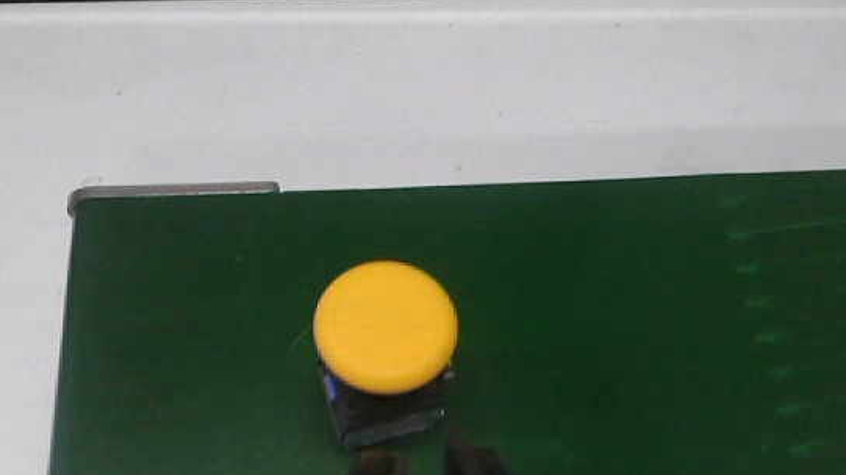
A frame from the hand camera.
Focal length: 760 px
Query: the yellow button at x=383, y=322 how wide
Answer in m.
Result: About 0.042 m.
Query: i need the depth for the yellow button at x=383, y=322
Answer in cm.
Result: About 22.3 cm.
